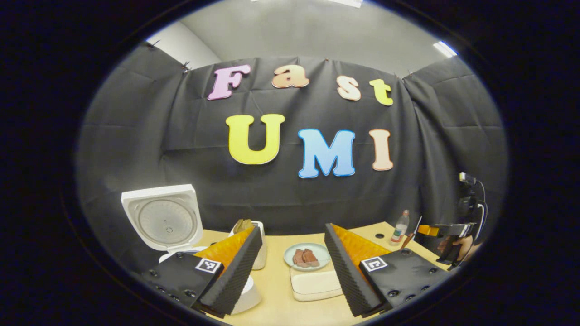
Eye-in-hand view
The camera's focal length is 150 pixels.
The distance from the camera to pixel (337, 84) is 82 cm.
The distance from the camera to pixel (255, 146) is 84 cm.
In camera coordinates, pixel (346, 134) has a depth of 83 cm.
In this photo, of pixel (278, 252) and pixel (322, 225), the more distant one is pixel (322, 225).
